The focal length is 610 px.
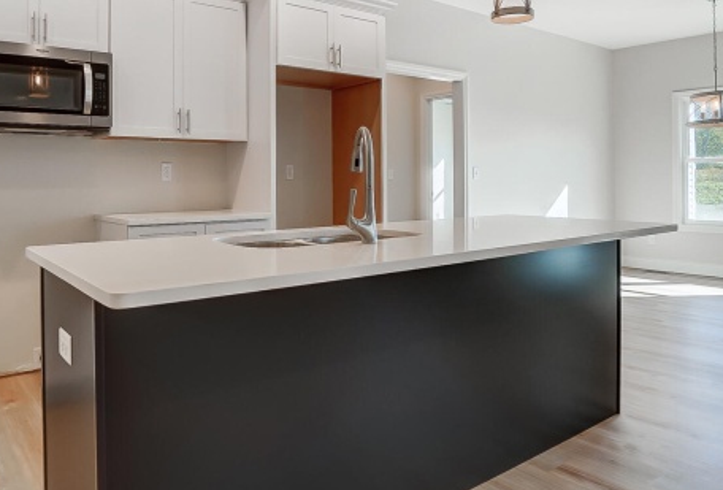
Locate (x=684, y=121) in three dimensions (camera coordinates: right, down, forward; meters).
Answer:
(3.70, -1.46, 7.30)

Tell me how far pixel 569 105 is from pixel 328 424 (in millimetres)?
6194

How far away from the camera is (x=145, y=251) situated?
1.81 meters

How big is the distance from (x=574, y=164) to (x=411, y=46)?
9.79 feet

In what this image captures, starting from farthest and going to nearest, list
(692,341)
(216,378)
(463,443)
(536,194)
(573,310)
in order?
(536,194) > (692,341) > (573,310) > (463,443) > (216,378)

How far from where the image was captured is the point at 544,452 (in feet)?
8.95

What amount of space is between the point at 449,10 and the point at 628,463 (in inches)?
168

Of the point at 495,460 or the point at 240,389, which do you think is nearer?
the point at 240,389

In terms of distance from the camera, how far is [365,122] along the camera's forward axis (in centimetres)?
439

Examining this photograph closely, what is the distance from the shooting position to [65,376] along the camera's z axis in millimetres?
1644

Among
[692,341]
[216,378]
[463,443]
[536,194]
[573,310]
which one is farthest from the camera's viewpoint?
[536,194]

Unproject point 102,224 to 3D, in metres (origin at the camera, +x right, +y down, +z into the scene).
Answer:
(-1.54, -0.13, 3.48)

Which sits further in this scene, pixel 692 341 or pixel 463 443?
pixel 692 341

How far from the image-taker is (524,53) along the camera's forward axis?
6.44m

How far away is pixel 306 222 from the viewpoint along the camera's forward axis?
4708mm

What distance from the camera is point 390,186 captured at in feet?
21.8

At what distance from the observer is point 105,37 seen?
3.17 metres

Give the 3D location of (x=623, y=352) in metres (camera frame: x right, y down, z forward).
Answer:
(1.66, 0.66, 4.18)

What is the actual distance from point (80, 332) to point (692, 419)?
111 inches

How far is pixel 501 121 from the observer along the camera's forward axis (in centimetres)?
629

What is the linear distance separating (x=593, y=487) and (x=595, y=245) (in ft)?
3.52

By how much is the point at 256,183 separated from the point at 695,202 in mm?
5730
